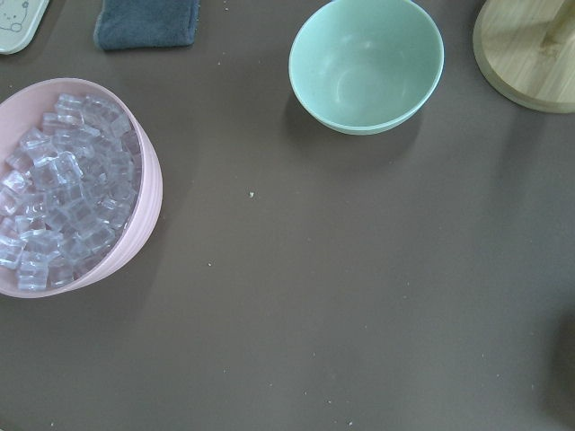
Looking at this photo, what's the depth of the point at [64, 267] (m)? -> 0.378 m.
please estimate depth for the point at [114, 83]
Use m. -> 0.487 m.
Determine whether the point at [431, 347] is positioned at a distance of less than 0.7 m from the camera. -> Yes.
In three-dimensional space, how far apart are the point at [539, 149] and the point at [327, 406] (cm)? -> 30.0 cm.
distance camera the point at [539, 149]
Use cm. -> 37.7 cm.
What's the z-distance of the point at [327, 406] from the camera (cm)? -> 36.9 cm.
